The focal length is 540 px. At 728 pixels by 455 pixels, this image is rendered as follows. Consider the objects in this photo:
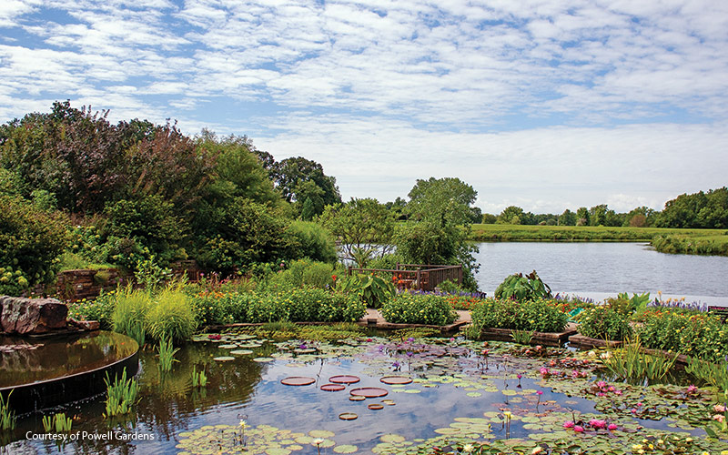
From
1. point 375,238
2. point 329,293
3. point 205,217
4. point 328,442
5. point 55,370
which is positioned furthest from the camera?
point 375,238

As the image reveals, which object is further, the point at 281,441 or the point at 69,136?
the point at 69,136

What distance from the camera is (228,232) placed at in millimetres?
14641

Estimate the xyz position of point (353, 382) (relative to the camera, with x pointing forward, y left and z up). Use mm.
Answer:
(5398, 105, -1552)

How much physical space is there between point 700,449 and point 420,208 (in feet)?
48.2

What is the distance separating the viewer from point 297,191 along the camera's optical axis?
41656 mm

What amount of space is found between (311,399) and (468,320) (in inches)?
174

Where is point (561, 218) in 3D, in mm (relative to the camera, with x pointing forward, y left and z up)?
(68062, -24842, 1090)

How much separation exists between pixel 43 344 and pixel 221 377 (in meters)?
2.25

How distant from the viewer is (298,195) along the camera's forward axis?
41.7m

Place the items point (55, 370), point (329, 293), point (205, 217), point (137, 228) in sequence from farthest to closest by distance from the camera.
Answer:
1. point (205, 217)
2. point (137, 228)
3. point (329, 293)
4. point (55, 370)

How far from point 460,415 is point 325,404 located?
1.18 m

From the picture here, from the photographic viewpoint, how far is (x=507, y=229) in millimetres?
51812

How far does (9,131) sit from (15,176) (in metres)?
3.80

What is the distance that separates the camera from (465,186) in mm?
36625

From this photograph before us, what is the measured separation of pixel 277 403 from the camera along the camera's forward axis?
4832 millimetres

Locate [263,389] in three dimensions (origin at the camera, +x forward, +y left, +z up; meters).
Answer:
(5.25, 0.98, -1.58)

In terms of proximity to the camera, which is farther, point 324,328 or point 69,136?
point 69,136

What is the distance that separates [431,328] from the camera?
8.28 metres

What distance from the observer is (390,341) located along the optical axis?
7.43 metres

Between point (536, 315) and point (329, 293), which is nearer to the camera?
point (536, 315)

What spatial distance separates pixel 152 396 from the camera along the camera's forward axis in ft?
16.6

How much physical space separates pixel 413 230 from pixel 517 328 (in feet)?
27.3
